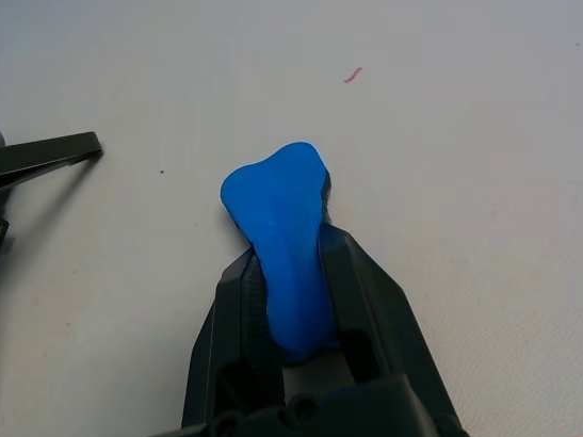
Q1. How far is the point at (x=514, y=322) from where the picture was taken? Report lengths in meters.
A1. 0.116 m

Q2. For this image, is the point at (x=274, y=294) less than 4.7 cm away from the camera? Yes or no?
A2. No

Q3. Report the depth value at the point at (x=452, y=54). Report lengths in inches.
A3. 6.5 in

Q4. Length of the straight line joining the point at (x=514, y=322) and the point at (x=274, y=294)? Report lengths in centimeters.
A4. 6.6 cm

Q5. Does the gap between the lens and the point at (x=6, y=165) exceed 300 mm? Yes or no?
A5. No

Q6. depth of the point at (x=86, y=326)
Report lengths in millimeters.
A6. 149 mm

